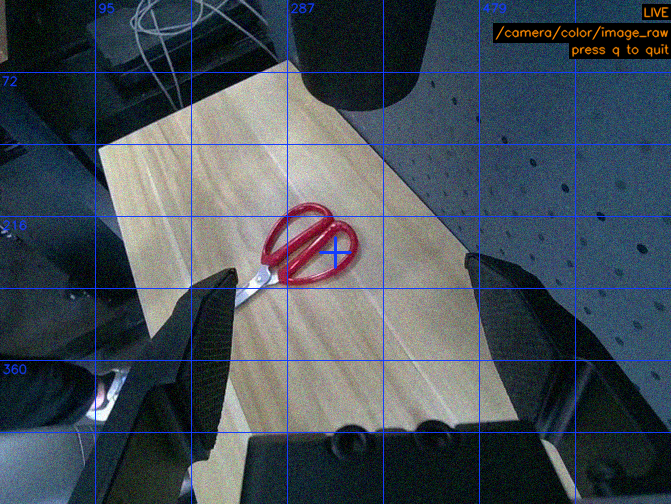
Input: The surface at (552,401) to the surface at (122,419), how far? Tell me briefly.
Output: Around 8.4 cm, point to point.
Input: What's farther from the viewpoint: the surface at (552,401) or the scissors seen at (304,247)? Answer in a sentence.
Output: I think the scissors seen at (304,247).
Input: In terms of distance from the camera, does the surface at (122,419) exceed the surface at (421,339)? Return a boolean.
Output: False
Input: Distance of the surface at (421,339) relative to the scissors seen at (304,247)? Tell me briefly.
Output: roughly 14.3 cm
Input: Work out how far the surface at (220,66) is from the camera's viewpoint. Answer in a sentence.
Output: Its depth is about 87.8 cm.
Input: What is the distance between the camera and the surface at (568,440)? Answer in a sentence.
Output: The surface at (568,440) sits about 8.5 cm away.
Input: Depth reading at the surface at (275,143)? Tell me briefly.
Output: 49.5 cm or so.
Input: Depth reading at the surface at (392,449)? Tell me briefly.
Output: Roughly 6.3 cm from the viewpoint.
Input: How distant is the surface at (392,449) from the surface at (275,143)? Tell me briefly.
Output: Around 46.7 cm.
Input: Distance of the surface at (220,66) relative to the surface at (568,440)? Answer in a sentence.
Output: The distance is about 94.8 cm.
